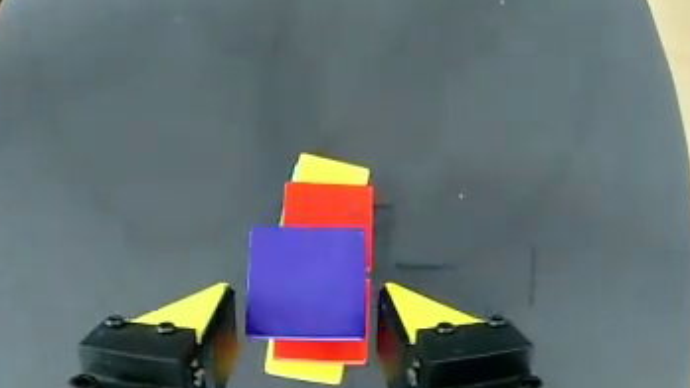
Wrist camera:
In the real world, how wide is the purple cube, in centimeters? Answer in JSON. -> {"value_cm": 3.0}
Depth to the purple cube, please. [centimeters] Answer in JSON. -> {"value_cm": 10.3}
